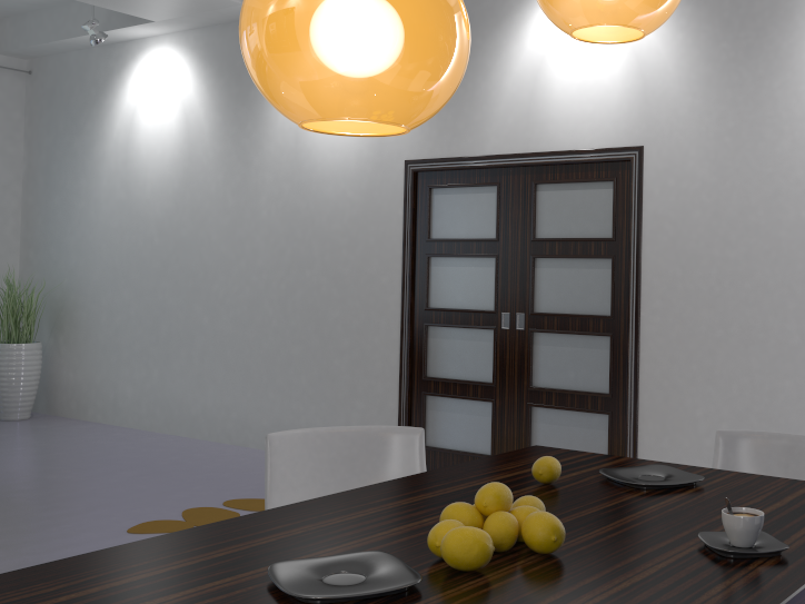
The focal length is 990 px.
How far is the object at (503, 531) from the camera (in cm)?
186.2
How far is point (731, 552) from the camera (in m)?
1.901
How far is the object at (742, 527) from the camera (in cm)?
192.0
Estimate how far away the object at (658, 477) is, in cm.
254.5
